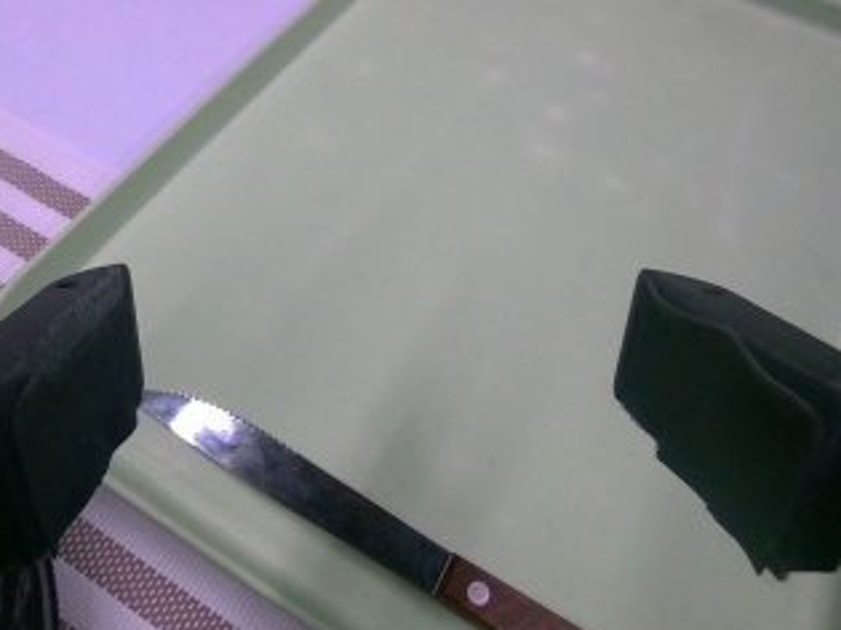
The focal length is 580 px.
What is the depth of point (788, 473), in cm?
6.9
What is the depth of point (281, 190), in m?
0.228
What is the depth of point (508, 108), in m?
0.261
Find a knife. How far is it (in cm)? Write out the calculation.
Pixel: (335, 513)
Endpoints: (352, 545), (378, 505)
Span in pixels = √((378 − 352)² + (545 − 505)²) = 48 px
Actual span ≈ 1.4 cm
Distance = focal length × actual span / span in pixels = 580 × 1.4 / 48 = 16.9 cm
